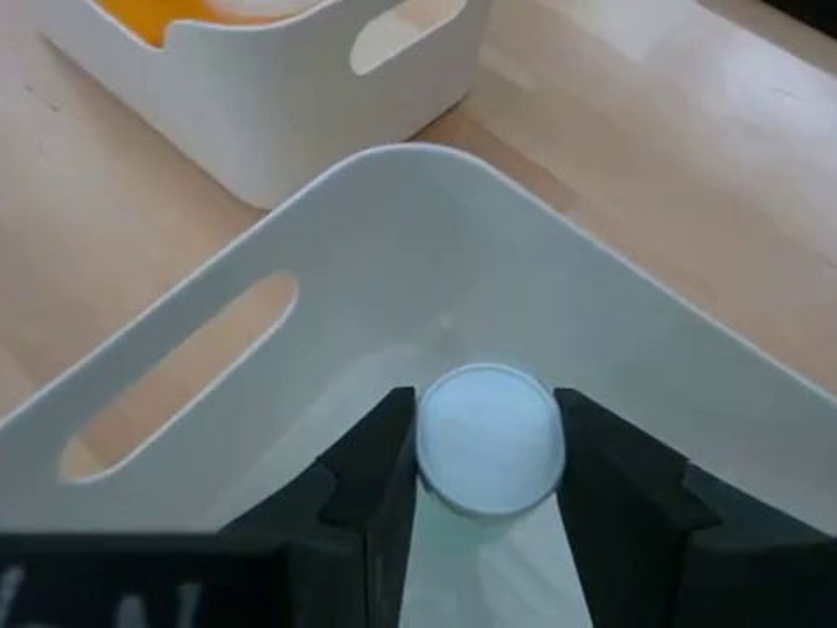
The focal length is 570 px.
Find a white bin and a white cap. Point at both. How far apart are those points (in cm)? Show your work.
White bin: pixel (387, 229), depth ≈ 14.4 cm
White cap: pixel (492, 456), depth ≈ 9.8 cm
Difference across the image ≈ 5.1 cm
Depth difference = 14.4 − 9.8 = 4.6 cm
Total distance = √(difference across the image² + depth difference²) = √(5.1² + 4.6²) = 6.9 cm
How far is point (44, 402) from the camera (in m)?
0.091
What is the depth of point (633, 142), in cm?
24.9
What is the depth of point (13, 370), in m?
0.173
